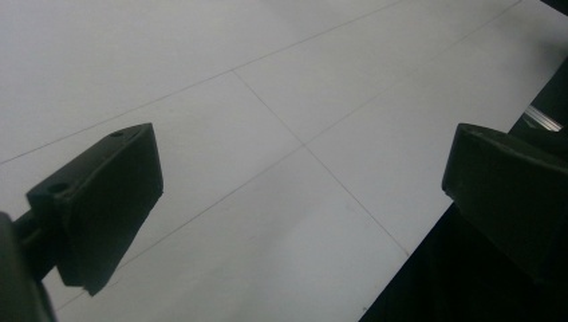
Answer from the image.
closer to viewer the point at (387, 152) vs the point at (496, 50): the point at (387, 152)
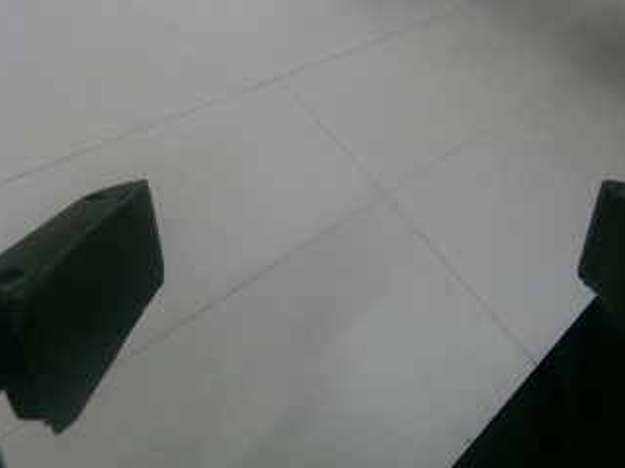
closer to viewer the point at (483, 24) vs the point at (137, 127): the point at (137, 127)
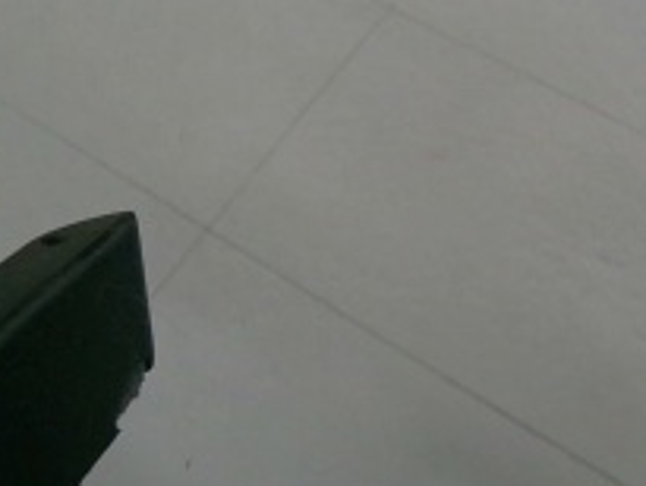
closer to viewer the point at (562, 250) vs the point at (1, 26): the point at (562, 250)
